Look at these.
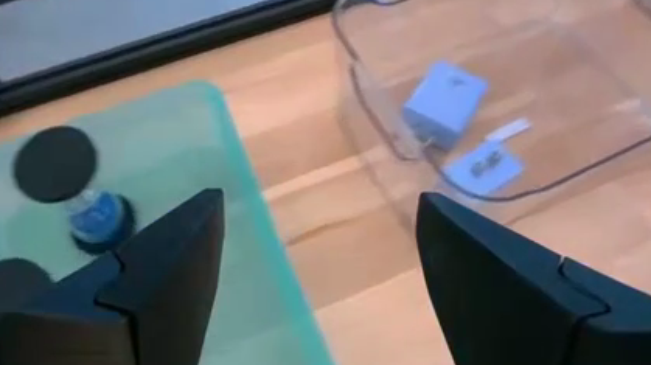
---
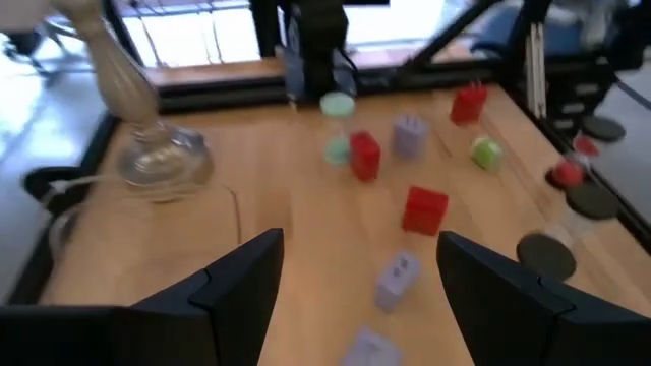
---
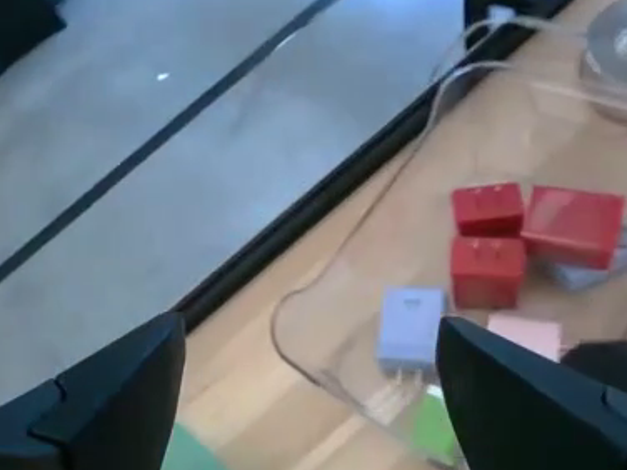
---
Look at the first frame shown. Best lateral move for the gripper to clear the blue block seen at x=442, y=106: left.
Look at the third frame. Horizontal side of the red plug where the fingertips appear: left
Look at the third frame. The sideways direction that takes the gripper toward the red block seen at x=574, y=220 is right.
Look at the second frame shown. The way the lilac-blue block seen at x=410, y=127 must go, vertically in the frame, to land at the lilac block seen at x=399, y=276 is down.
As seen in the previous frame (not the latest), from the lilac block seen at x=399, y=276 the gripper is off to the left.
